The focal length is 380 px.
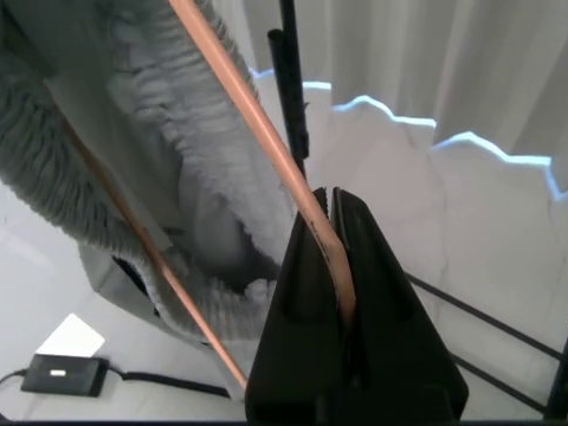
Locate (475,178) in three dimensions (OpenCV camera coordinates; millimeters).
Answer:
(644, -118, 1272)

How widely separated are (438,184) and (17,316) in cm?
142.3

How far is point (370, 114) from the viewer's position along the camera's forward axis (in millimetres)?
1482

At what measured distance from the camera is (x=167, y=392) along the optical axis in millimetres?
1058

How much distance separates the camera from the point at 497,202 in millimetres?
1214

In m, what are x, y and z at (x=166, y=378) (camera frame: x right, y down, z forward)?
(-0.327, 0.459, 1.075)

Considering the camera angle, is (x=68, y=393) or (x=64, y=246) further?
(x=64, y=246)

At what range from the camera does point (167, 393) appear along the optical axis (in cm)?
105.6

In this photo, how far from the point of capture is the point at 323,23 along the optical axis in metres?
1.30

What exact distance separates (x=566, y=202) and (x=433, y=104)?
53.1 centimetres

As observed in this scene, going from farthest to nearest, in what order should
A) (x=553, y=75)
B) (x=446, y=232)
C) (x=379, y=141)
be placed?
(x=379, y=141) > (x=446, y=232) > (x=553, y=75)

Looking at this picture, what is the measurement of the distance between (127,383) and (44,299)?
41.7 cm

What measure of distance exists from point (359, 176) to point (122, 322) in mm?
897

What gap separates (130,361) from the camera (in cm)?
111.1

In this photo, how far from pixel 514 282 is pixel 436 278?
0.720 feet

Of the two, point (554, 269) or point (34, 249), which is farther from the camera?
point (34, 249)

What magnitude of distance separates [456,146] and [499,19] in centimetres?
45.8

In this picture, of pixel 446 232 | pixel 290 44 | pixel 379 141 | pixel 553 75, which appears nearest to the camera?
pixel 290 44

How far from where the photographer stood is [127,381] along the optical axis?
1.08 m

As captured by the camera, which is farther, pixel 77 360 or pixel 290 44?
pixel 77 360

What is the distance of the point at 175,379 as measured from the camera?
107.0 centimetres

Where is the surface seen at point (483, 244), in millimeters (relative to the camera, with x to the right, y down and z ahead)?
(610, 96, 1151)

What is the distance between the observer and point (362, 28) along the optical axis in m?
1.26
